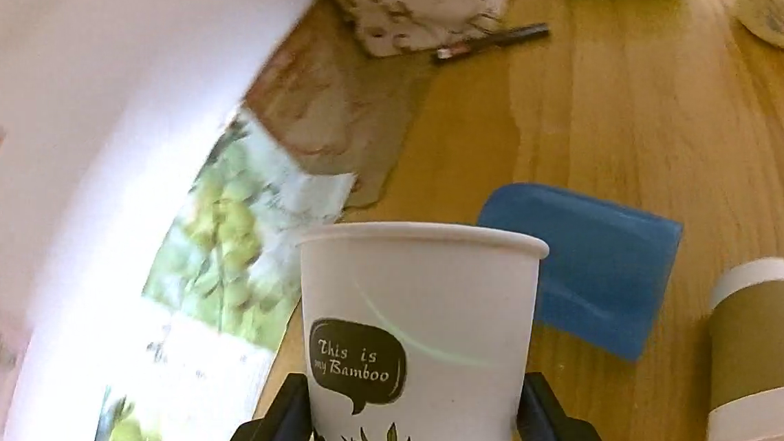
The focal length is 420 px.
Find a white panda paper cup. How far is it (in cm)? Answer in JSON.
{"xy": [416, 314], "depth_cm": 9.0}
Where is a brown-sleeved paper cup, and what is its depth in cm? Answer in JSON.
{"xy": [756, 420], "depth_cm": 11.8}
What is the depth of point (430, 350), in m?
0.090
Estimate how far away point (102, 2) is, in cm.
16.9
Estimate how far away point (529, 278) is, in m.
0.099
